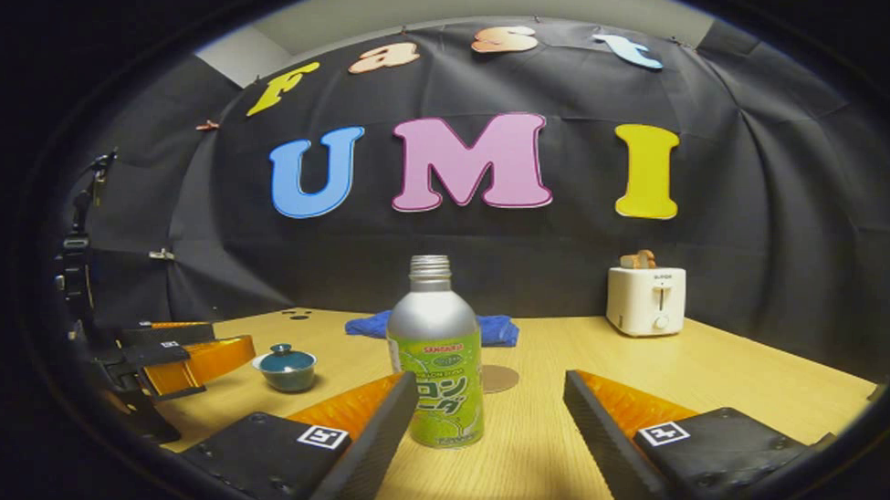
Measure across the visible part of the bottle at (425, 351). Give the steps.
Real span ~ 6.1 cm
Endpoints: (391, 353), (481, 350)
Span in pixels = sqrt((481 - 391)**2 + (353 - 350)**2) = 90 px
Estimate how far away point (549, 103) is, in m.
0.59
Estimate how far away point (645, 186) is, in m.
0.59
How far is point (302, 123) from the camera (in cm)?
58.8
